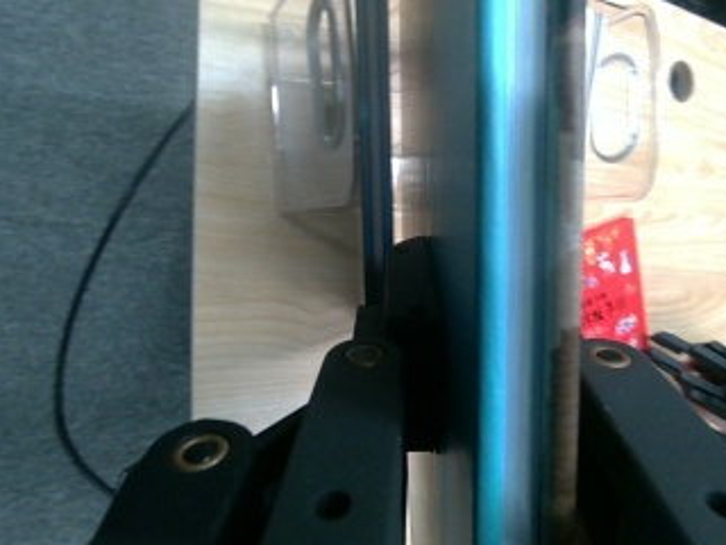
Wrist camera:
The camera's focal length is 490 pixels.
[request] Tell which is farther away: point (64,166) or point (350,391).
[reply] point (64,166)
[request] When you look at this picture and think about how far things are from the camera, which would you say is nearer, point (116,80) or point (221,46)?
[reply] point (221,46)
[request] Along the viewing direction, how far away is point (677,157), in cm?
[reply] 57.6
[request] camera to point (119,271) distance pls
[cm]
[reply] 92.8
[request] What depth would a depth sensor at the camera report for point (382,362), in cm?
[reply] 7.7
